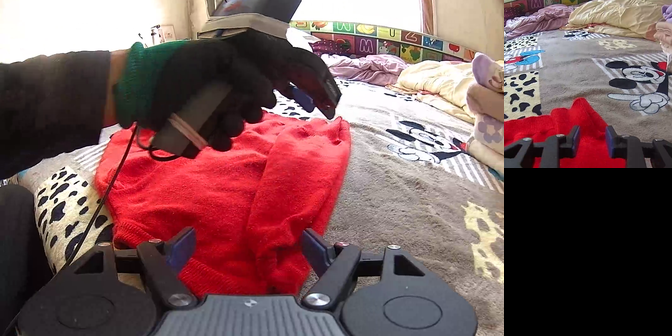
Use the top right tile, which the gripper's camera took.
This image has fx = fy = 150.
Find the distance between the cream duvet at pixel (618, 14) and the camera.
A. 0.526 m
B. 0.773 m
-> B
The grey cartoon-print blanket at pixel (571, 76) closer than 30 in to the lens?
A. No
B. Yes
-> B
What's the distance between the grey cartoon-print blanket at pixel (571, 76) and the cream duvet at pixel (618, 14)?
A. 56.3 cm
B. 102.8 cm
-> A
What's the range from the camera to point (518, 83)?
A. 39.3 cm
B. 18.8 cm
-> A
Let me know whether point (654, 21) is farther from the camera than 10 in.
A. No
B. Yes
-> B
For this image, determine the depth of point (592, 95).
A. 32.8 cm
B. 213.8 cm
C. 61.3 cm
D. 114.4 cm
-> A
